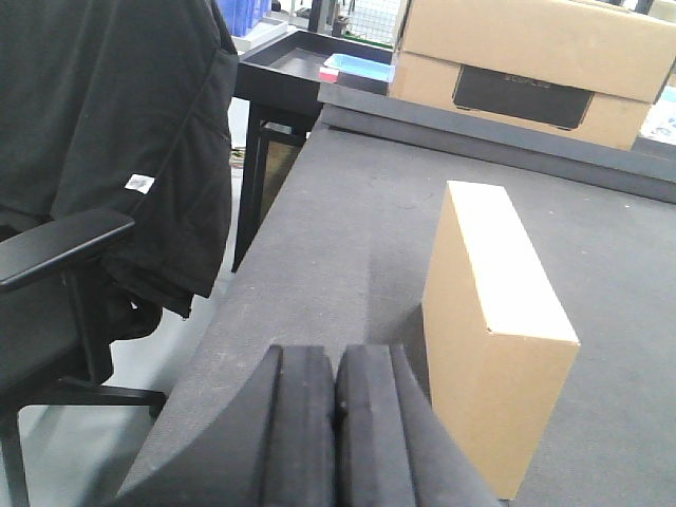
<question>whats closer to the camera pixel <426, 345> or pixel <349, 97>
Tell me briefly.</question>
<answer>Pixel <426, 345> and pixel <349, 97> differ in depth, and the closer of them is pixel <426, 345>.</answer>
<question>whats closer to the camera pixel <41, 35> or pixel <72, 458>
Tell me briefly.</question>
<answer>Pixel <41, 35> and pixel <72, 458> differ in depth, and the closer of them is pixel <41, 35>.</answer>
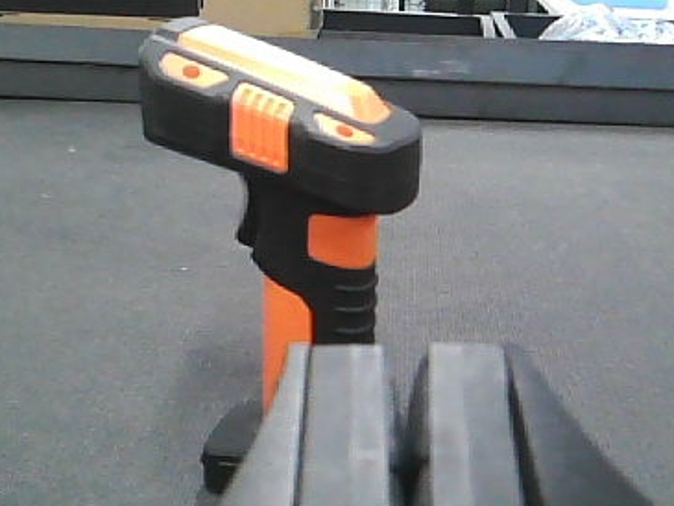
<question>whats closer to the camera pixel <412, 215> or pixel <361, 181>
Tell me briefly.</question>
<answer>Pixel <412, 215> and pixel <361, 181> differ in depth, and the closer of them is pixel <361, 181>.</answer>
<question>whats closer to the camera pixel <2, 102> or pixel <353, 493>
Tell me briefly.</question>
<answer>Pixel <2, 102> and pixel <353, 493> differ in depth, and the closer of them is pixel <353, 493>.</answer>
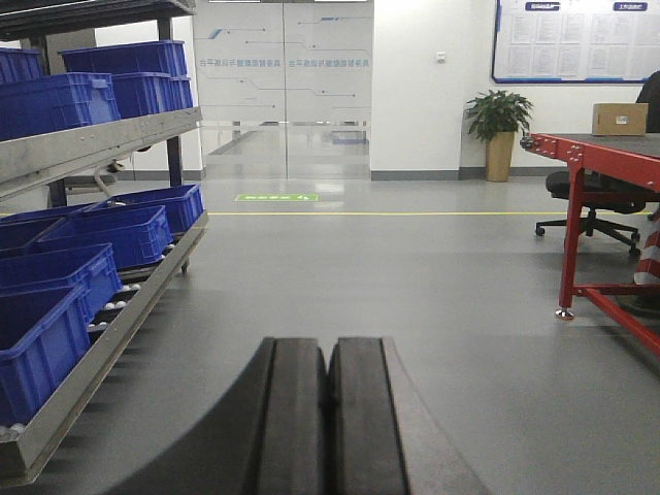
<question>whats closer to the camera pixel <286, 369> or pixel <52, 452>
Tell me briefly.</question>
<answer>Pixel <286, 369> and pixel <52, 452> differ in depth, and the closer of them is pixel <286, 369>.</answer>
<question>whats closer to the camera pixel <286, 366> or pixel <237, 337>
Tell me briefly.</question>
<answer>Pixel <286, 366> and pixel <237, 337> differ in depth, and the closer of them is pixel <286, 366>.</answer>
